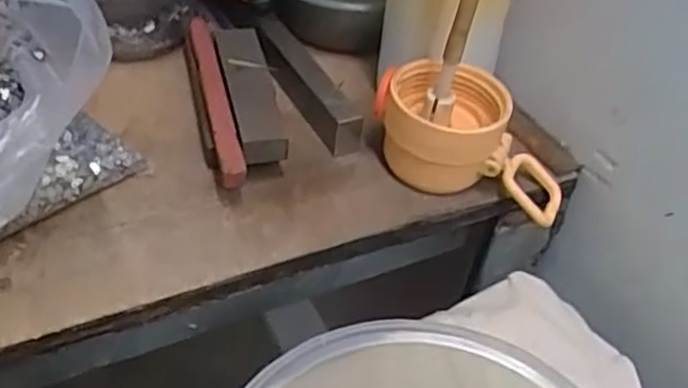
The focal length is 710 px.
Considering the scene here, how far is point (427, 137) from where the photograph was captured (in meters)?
0.358

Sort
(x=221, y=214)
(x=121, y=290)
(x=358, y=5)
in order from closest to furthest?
(x=121, y=290) → (x=221, y=214) → (x=358, y=5)

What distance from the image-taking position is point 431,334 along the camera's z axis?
0.264 m

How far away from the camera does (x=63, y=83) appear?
13.64 inches

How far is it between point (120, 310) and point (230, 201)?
0.284ft

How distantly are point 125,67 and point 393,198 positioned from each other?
201 millimetres

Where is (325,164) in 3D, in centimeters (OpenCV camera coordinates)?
(-1.0, -1.7, 39.7)

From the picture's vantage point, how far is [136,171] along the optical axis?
0.374 metres

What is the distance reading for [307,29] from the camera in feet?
1.534

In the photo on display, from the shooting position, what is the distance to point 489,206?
387 millimetres

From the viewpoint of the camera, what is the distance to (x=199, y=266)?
33.2 cm

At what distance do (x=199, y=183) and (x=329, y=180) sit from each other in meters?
0.070

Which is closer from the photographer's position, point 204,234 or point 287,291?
point 204,234

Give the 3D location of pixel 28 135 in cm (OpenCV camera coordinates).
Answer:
(-14.9, -2.8, 33.3)

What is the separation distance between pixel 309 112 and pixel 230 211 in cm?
8.7

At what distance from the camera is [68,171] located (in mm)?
349

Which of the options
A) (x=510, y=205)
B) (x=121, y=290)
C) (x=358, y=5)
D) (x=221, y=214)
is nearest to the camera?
(x=121, y=290)

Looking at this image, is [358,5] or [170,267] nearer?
[170,267]

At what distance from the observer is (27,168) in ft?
1.070

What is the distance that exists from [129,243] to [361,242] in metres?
0.115

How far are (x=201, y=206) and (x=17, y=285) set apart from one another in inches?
3.70

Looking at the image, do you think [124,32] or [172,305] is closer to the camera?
[172,305]

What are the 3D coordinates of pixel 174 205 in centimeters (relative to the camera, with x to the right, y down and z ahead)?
(-8.8, 0.6, 36.6)
